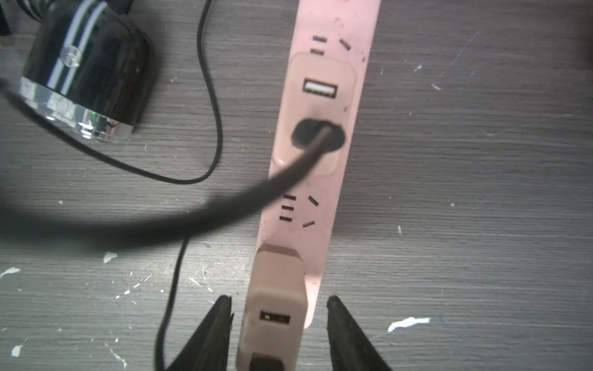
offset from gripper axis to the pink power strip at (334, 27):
2.5 cm to the right, 11.0 cm up
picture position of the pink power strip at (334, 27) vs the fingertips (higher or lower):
higher
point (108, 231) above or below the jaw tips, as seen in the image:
above
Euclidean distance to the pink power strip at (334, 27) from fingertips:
13.6 cm
